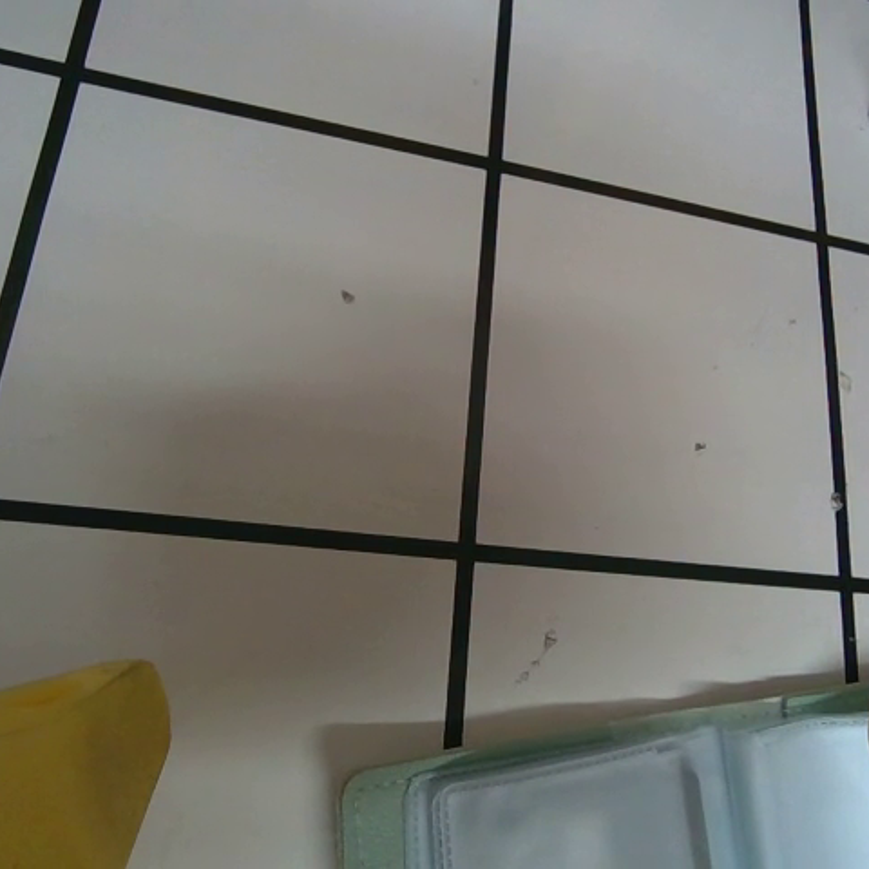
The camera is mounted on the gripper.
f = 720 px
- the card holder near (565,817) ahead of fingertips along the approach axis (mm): 30
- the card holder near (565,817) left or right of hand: right
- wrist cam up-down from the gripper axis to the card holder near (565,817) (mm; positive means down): 66
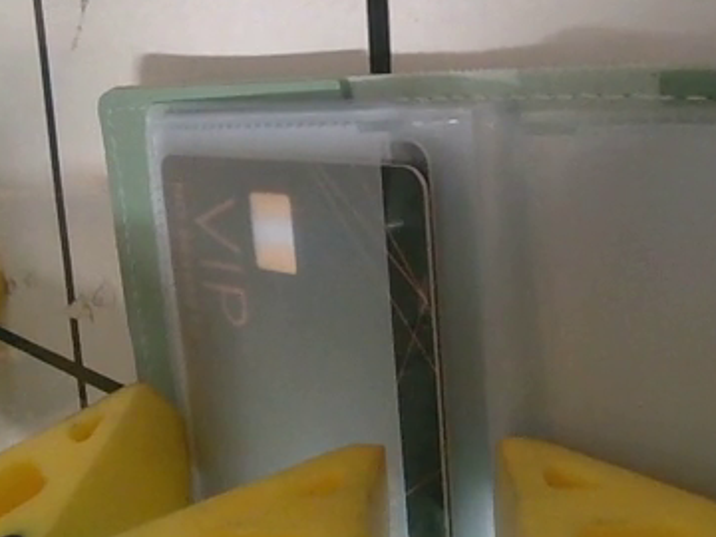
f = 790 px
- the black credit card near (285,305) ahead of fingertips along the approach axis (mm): 29
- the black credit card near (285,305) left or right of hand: left
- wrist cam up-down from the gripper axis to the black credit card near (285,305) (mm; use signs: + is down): -6
